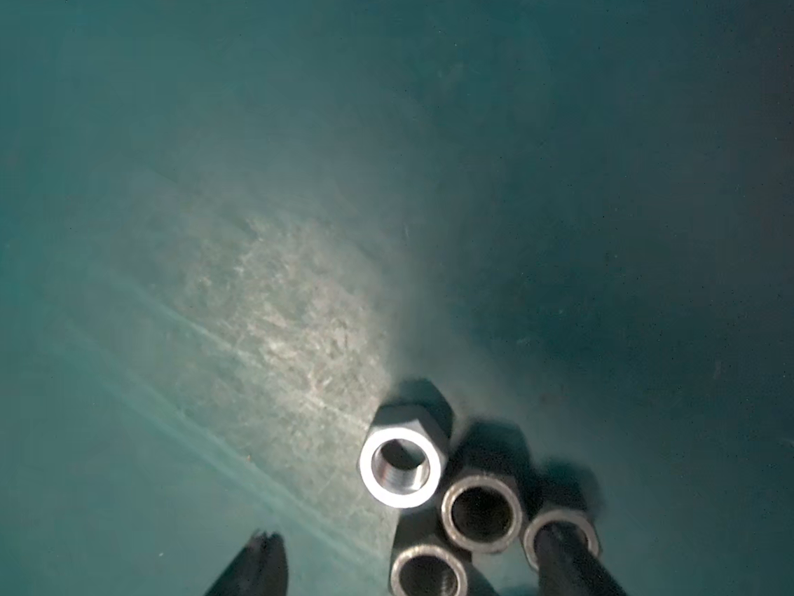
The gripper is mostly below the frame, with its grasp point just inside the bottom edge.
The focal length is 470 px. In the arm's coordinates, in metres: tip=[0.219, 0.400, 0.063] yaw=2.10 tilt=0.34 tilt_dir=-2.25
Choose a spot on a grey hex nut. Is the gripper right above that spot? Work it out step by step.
Grey hex nut: pixel (432, 566)
Where the gripper would land: (418, 484)
Error right in the picture ≈ 0.004 m
Error up in the picture ≈ -0.027 m
Picture right, in the arm's axes = (cos(yaw), sin(yaw)) = (cos(2.10), sin(2.10)) = (-0.505, 0.863)
Picture up, in the arm's axes = (-sin(yaw), cos(yaw)) = (-0.863, -0.505)
Move = error right × picture right + error up × picture up = 0.004 × (-0.505, 0.863) + (-0.027) × (-0.863, -0.505) = (0.021, 0.017) m
New position = tip + move = (0.219, 0.400) + (0.021, 0.017) = (0.240, 0.417) m
Distance to move = √(0.021² + 0.017²) = 0.027 m
Lined up (within 0.02 m)? 0.027 ≥ 0.02, so no
